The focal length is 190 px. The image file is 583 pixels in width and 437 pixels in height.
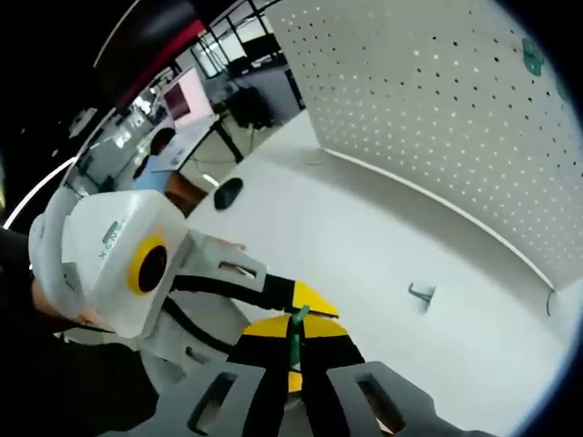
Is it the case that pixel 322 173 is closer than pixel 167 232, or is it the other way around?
pixel 167 232

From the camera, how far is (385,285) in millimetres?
261

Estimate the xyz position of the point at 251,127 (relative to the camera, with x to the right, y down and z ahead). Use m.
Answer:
(-0.601, -1.366, 2.405)

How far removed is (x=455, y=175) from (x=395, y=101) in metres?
0.151

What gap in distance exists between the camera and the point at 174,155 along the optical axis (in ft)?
1.911

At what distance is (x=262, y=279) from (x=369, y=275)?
0.682ft

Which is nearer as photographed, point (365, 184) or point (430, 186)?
point (430, 186)

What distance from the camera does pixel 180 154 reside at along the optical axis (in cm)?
55.6

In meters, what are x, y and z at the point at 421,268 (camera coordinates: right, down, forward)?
(0.199, 0.067, 0.252)

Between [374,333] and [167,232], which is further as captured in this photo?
[374,333]

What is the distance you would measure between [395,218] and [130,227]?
1.153ft

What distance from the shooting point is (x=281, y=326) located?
0.295ft

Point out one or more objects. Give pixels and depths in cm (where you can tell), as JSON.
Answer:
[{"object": "hook", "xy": [295, 346]}, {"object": "white table", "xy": [364, 247], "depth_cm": 30.5}, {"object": "white perforated pegboard", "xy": [455, 118]}]

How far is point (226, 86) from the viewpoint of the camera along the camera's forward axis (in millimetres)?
2760

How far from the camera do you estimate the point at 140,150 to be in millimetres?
2959

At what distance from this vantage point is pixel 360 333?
23.7cm

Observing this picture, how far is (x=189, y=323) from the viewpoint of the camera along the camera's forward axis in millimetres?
100

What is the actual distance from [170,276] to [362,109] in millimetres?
347
